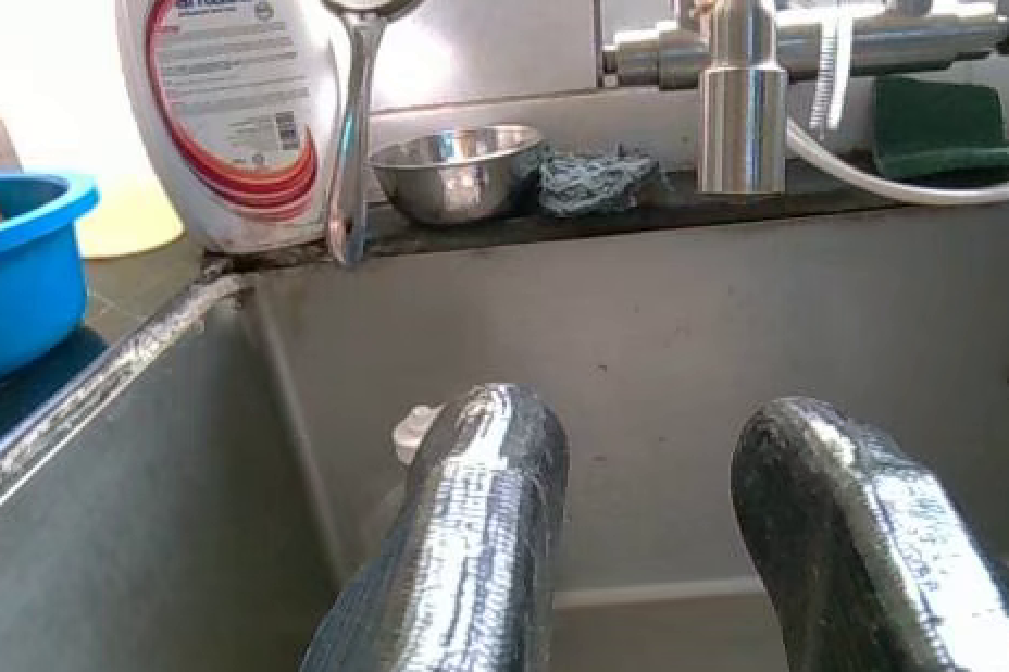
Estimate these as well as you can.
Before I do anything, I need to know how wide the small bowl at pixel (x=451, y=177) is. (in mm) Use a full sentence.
The width of the small bowl at pixel (x=451, y=177) is 77 mm.

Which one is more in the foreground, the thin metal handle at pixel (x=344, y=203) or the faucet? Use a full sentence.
Depth-wise, of the thin metal handle at pixel (x=344, y=203) and the faucet, the nearer is the faucet.

